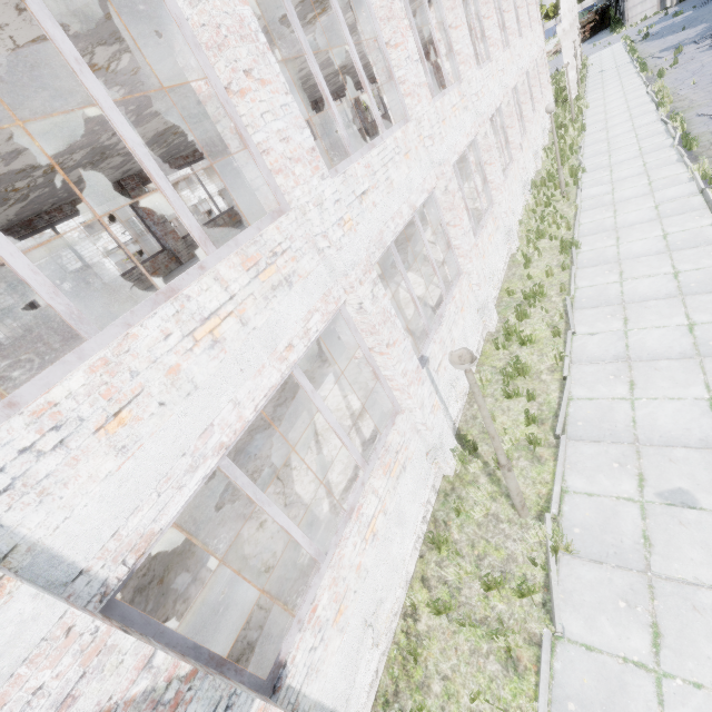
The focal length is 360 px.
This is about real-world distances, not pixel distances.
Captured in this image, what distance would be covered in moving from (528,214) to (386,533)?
526 inches

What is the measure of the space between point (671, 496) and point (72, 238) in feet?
117

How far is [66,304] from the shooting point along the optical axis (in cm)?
250

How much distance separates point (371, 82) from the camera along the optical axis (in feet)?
84.7

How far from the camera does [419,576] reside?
563cm

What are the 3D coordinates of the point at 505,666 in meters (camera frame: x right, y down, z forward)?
(1.84, 3.82, 4.38)

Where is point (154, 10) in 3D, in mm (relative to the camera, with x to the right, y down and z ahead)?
(-1959, -3351, 3453)

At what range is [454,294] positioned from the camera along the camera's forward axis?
322 inches

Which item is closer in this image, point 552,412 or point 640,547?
point 640,547

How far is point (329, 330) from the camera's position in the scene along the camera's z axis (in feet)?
37.5

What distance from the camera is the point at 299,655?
3.78m

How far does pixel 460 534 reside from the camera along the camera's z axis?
5.86 meters

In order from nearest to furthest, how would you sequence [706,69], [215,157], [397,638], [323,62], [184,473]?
[184,473] < [397,638] < [323,62] < [215,157] < [706,69]

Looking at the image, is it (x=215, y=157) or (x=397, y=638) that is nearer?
(x=397, y=638)

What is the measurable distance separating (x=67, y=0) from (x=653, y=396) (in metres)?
9.31

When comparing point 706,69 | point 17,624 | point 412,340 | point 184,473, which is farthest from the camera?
point 706,69

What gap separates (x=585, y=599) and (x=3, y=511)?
5972 millimetres

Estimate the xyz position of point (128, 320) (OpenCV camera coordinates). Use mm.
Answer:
(-1792, -276, 2805)

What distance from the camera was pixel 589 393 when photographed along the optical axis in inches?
268

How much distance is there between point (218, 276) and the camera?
10.9 feet

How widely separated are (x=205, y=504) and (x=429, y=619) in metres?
4.90

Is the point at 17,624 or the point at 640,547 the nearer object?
the point at 17,624

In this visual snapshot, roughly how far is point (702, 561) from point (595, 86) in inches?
1388
